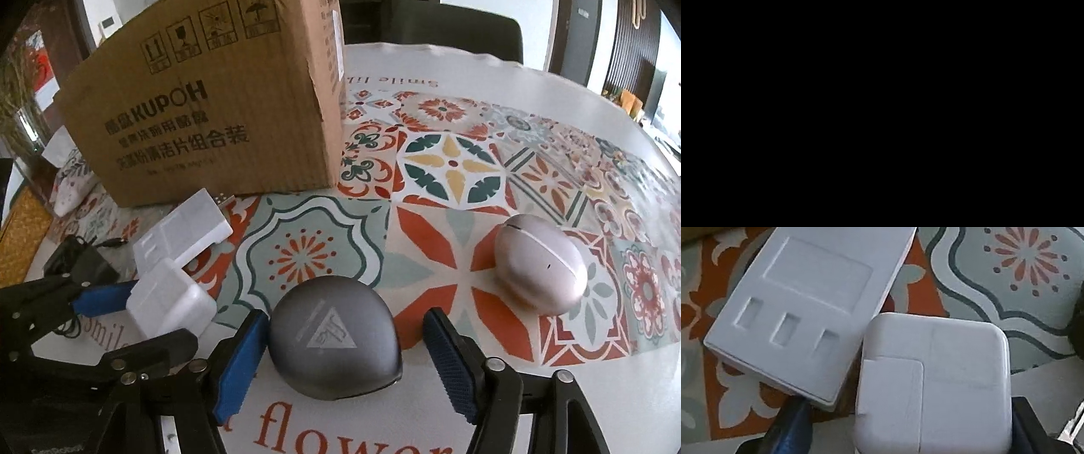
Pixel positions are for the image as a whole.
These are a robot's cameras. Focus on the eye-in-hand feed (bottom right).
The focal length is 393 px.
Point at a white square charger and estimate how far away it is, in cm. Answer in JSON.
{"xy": [928, 389], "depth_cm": 10.4}
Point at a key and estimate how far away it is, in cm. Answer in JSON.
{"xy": [1075, 423], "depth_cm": 13.0}
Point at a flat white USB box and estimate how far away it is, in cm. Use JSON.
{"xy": [815, 279], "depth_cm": 12.9}
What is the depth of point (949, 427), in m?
0.10
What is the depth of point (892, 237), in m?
0.14
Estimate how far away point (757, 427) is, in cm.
11.9
